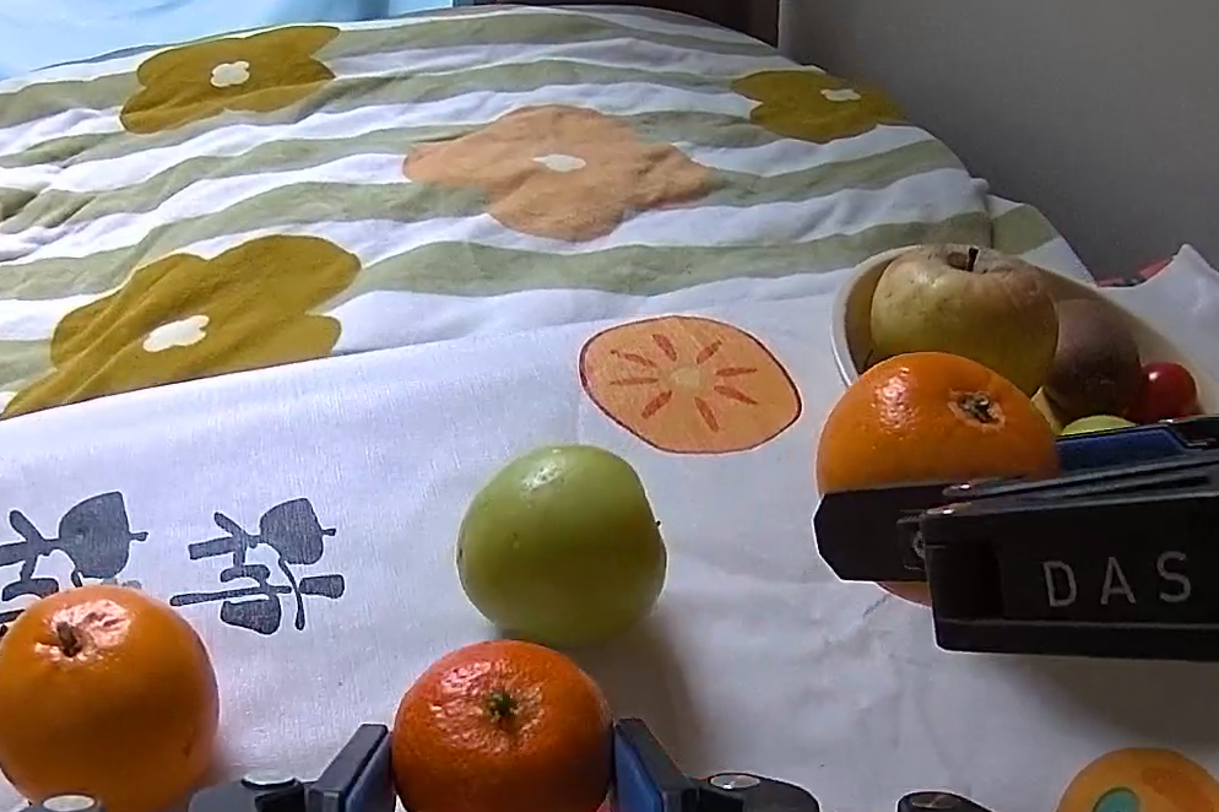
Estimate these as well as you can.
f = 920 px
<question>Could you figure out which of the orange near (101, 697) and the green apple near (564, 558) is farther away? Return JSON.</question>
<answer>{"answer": "green apple"}</answer>
